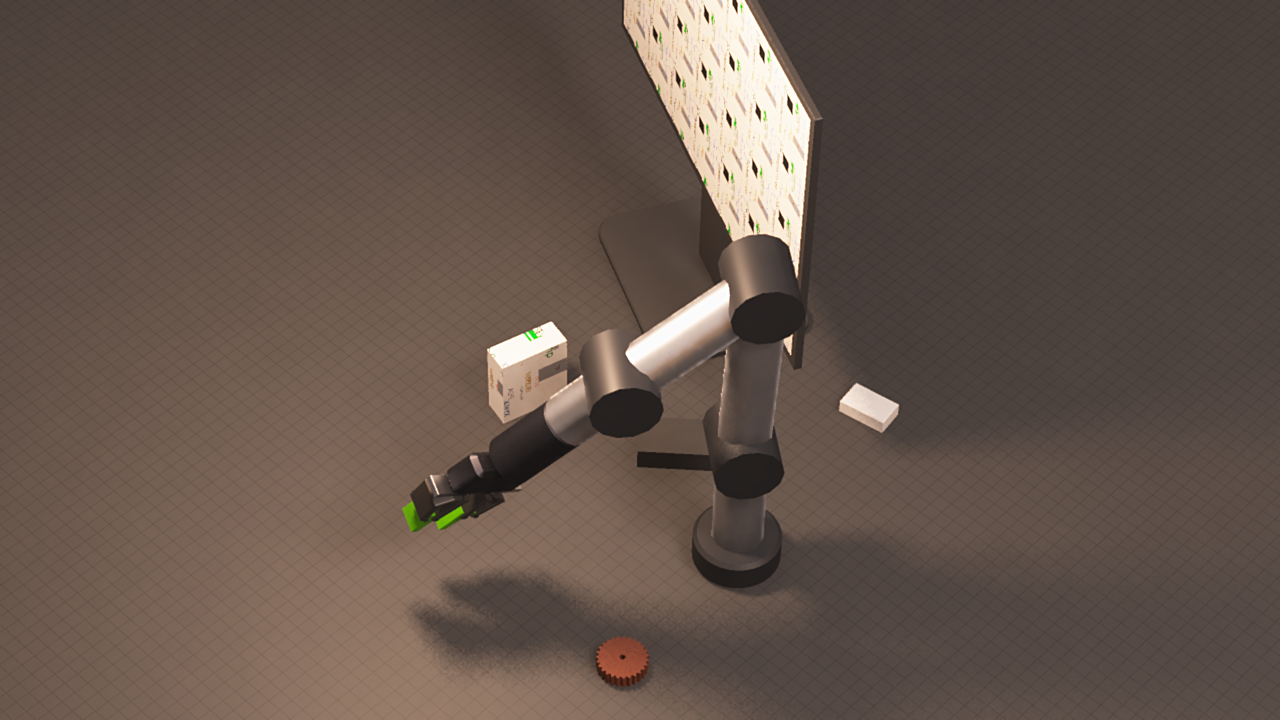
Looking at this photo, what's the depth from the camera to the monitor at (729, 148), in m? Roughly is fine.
2.8 metres.
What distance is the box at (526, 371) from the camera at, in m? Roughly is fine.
2.8 metres.
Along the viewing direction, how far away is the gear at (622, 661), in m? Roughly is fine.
2.6 metres.
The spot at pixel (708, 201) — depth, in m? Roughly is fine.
2.9 metres.
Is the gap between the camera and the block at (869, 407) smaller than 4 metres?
Yep.
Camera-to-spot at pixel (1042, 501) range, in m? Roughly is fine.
2.8 metres.
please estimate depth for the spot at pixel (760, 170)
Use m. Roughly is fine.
2.7 metres.
